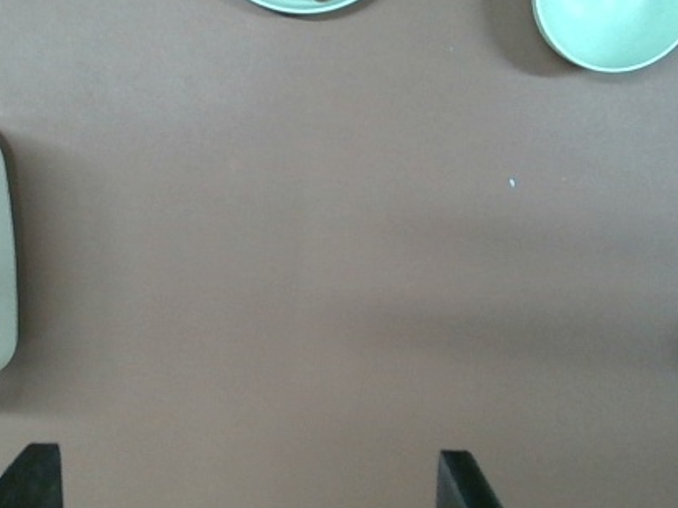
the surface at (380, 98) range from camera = 58.6 centimetres
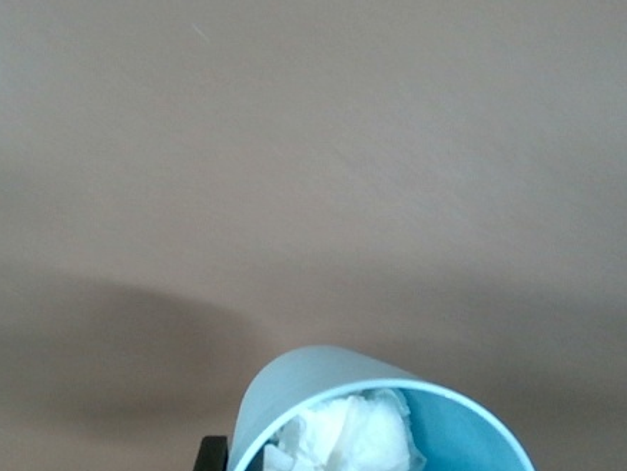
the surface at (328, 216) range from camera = 26.8 centimetres
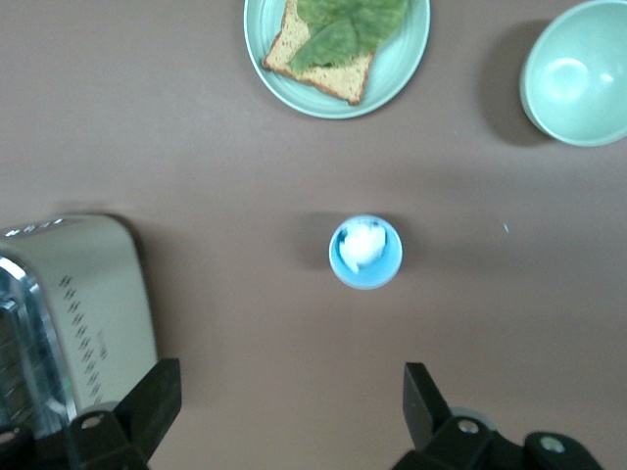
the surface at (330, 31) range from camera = 39.4 centimetres
